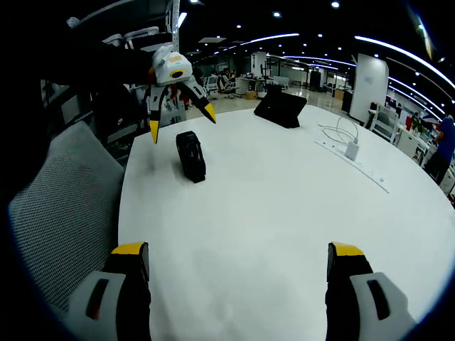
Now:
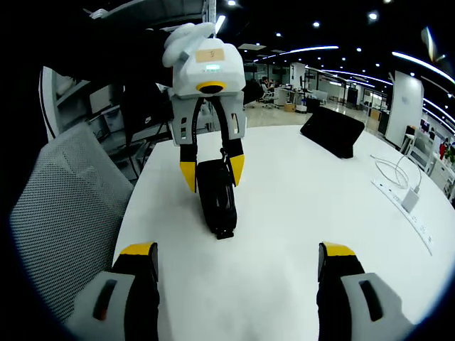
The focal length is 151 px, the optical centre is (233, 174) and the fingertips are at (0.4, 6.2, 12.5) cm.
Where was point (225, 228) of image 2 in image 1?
[199, 175]
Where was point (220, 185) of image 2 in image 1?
[192, 143]
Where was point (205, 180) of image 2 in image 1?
[183, 142]
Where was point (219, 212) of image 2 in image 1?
[193, 163]
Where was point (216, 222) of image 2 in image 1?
[191, 171]
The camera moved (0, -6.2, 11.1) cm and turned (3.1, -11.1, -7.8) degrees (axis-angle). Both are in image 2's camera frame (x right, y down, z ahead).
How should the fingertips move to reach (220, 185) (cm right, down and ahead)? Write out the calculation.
Match in image 1: (192, 143)
Lens distortion: small
Corrected for the turn = (192, 143) rotated by (-3.1, 11.1, 7.8) degrees = (226, 149)
Parallax in y = 149 − 185 = -36 px
Pixels from centre = 149 − 174 = -25 px
Depth = (focal length × move down − pixels from centre × move ahead) ÷ parallax = (151 × (-6.2) − (-25) × 11.1) ÷ (-36) = (-936.2 − (-277.5)) ÷ (-36) = -658.7 ÷ (-36) = 18.3 cm
Right of the camera = (x − centre x) × depth ÷ focal length = (220 − 233) × 18.3 ÷ 151 = -1.6 cm
Down from the camera = (y − centre y) × depth ÷ focal length = (185 − 174) × 18.3 ÷ 151 = 1.3 cm
Offset = (right, down, depth) − fingertips = (-1.6, 1.3, 18.3) − (0.4, 6.2, 12.5) = (-2.0, -4.9, 5.8) cm
If I closed now, would that point be between the fingertips? no
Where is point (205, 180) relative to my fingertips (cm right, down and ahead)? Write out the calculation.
Match in image 1: (183, 142)
Lens distortion: too large to triangulate
Depth ≈ 18.5 cm
Right of the camera = (x − centre x) × depth ÷ focal length = (205 − 233) × 18.5 ÷ 151 = -3.4 cm
Down from the camera = (y − centre y) × depth ÷ focal length = (180 − 174) × 18.5 ÷ 151 = 0.7 cm
Offset = (right, down, depth) − fingertips = (-3.4, 0.7, 18.5) − (0.4, 6.2, 12.5) = (-3.8, -5.5, 6.0) cm
If I closed now, would that point be between the fingertips? no
